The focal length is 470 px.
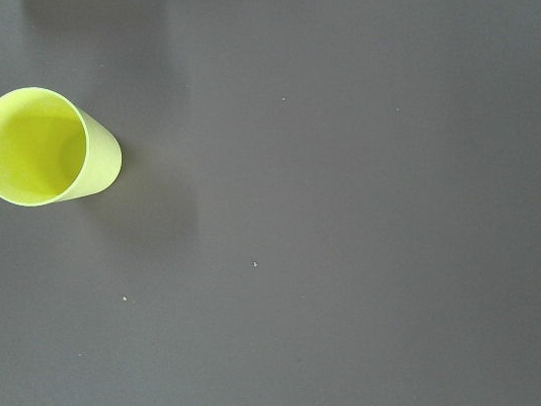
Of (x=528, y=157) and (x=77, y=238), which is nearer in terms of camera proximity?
(x=528, y=157)

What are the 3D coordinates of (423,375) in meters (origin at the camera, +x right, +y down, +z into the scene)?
(0.120, 0.134, 0.366)

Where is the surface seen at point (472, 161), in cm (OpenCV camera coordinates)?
(15.8, -3.2, 36.4)

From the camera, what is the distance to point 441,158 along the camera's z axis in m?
0.366

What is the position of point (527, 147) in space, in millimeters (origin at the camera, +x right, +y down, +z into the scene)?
(200, -43, 361)

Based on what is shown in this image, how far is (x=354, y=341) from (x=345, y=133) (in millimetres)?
165

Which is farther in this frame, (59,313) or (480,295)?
(59,313)

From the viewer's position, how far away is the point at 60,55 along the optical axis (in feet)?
1.275

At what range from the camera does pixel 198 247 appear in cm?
37.9

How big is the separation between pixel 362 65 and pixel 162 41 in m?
0.162

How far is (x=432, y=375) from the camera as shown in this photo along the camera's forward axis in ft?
1.198

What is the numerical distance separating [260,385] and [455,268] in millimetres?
178

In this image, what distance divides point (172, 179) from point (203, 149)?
3.5 cm

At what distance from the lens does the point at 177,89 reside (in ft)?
1.251

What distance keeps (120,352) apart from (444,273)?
26.5 cm

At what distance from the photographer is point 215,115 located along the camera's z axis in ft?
1.243

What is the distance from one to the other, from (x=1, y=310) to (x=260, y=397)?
22.3 cm

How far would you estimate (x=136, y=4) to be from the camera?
384 millimetres

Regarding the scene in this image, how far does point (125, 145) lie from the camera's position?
15.12 inches

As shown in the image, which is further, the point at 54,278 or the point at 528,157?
the point at 54,278

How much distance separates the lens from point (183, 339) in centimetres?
37.9
